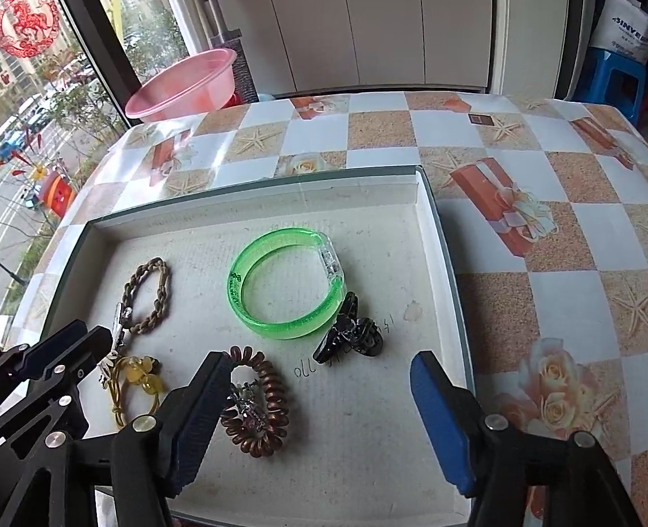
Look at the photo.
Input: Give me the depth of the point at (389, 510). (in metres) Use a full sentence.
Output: In camera coordinates, the point at (389, 510) has a depth of 0.128 m.
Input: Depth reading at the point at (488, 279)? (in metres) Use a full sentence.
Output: The point at (488, 279) is at a depth of 0.192 m.
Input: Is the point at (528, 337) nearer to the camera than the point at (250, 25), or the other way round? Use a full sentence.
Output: For the point at (250, 25) versus the point at (528, 337), closer to the camera is the point at (528, 337).
